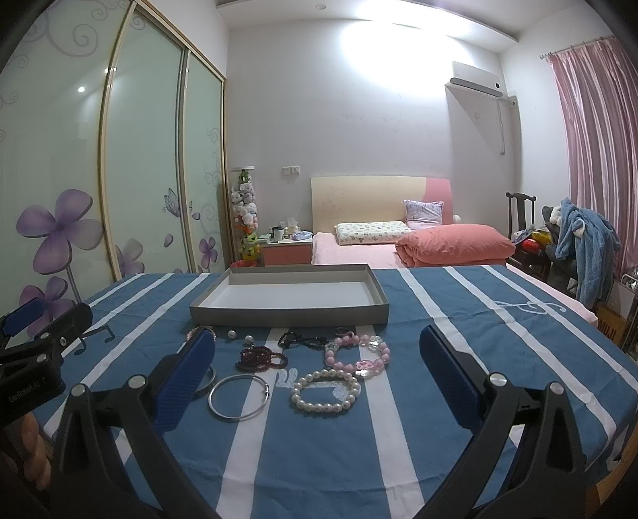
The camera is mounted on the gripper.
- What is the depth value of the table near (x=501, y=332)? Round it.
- ~29 cm
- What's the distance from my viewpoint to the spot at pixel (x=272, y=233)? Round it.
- ~229 cm
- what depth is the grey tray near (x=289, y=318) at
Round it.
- ~36 cm
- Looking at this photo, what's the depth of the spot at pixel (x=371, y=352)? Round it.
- ~30 cm
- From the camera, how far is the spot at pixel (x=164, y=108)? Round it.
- ~117 cm
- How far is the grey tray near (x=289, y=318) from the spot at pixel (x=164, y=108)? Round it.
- ~167 cm
